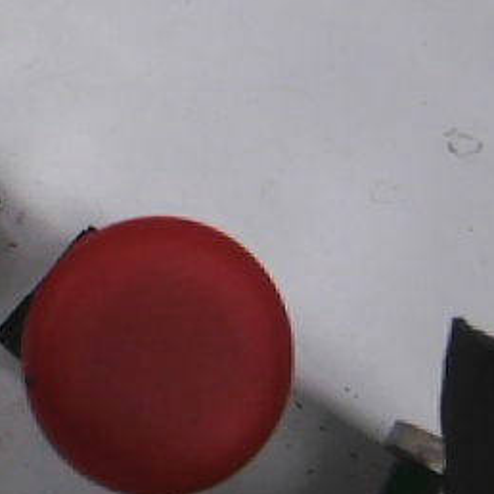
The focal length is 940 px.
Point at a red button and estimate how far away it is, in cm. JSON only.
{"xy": [157, 334], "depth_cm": 13.2}
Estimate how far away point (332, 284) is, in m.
0.214
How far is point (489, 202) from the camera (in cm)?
22.4
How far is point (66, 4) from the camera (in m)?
0.214
